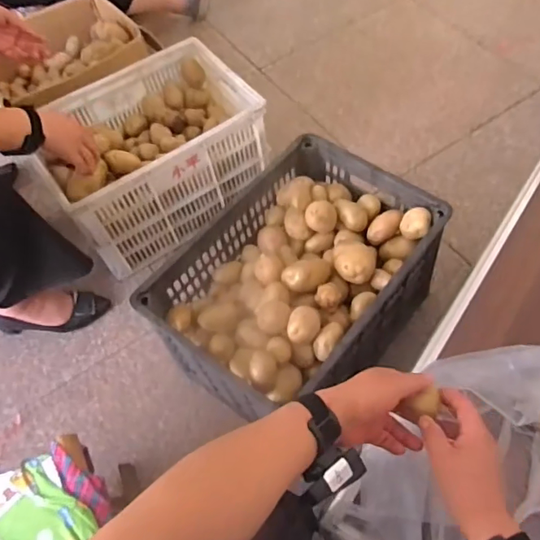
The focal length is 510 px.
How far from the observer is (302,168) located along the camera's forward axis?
1073 mm

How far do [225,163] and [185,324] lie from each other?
1.458 ft

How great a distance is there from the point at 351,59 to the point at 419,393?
1.310 m

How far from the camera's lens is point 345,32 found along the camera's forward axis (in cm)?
168.5

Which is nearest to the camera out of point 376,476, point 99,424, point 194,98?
point 376,476

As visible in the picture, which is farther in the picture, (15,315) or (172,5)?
(172,5)

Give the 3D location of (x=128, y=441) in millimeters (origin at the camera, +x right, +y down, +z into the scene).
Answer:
(-274, 342, 1037)

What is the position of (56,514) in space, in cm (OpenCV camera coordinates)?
(-29.9, 34.9, 74.9)

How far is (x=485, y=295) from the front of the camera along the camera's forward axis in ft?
2.607

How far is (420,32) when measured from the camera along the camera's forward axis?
1650 millimetres

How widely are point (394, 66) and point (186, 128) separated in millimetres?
696

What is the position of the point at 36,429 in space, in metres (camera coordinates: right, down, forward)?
(-0.460, 0.322, 1.066)

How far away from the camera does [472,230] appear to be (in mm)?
1194

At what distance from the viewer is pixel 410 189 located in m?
0.923

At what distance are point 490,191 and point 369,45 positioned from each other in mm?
679

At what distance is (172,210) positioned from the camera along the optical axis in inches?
47.49

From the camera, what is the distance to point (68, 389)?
3.628 feet

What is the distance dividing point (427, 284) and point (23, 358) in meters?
0.886

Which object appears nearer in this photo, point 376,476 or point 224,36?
point 376,476

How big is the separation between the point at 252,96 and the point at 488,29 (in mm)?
946

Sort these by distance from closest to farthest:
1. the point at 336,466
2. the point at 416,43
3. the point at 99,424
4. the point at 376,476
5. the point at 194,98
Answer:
the point at 336,466
the point at 376,476
the point at 99,424
the point at 194,98
the point at 416,43

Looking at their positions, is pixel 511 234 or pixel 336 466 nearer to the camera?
pixel 336 466

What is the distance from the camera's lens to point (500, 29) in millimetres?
1612
